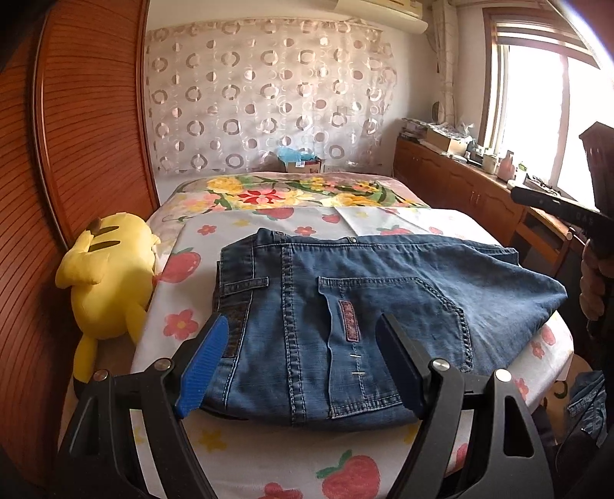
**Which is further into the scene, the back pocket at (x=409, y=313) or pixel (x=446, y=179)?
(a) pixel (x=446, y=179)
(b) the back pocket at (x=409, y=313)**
(a) pixel (x=446, y=179)

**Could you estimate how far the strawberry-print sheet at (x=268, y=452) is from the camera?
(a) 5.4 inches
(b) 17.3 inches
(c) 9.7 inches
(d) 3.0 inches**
(a) 5.4 inches

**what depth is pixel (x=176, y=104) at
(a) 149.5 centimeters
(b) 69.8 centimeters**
(a) 149.5 centimeters

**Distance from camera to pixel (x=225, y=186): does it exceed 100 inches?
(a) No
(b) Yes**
(a) No

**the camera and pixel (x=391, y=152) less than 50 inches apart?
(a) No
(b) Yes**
(a) No

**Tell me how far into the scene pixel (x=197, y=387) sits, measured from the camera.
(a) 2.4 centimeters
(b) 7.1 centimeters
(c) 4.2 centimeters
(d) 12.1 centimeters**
(b) 7.1 centimeters

